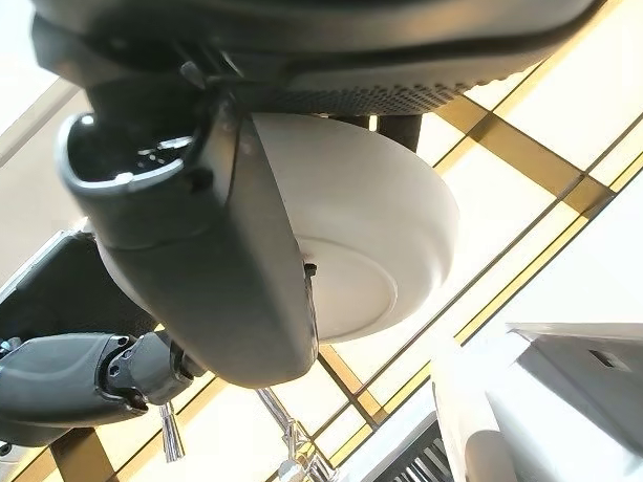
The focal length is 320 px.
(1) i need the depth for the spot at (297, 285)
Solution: 82 millimetres
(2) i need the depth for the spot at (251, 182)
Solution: 62 millimetres
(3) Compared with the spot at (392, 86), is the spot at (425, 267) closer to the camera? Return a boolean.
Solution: False
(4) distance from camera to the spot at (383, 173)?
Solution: 98 millimetres
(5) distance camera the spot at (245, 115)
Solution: 60 millimetres
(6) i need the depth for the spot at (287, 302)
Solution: 77 millimetres
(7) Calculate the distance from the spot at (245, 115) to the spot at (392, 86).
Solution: 30 millimetres
